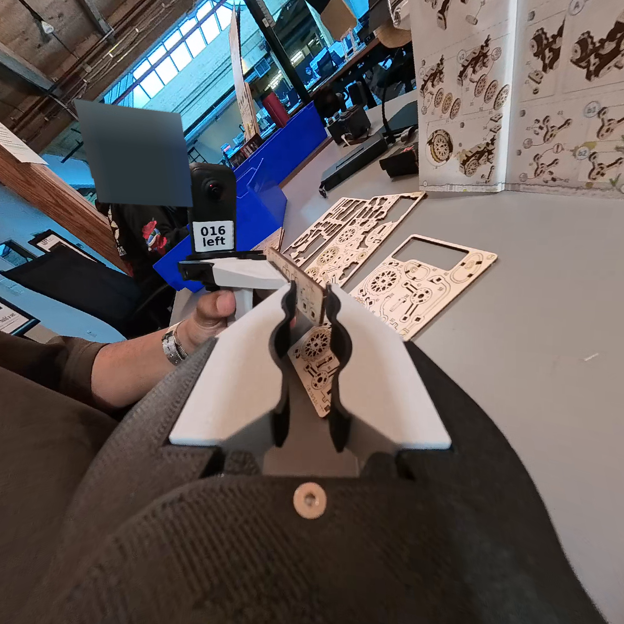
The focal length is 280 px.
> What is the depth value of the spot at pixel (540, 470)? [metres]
0.112
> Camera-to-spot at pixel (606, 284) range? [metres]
0.139
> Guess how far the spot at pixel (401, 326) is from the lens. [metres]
0.202
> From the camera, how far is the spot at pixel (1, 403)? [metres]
0.253
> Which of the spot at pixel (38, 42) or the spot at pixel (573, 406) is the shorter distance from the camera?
spot at pixel (573, 406)
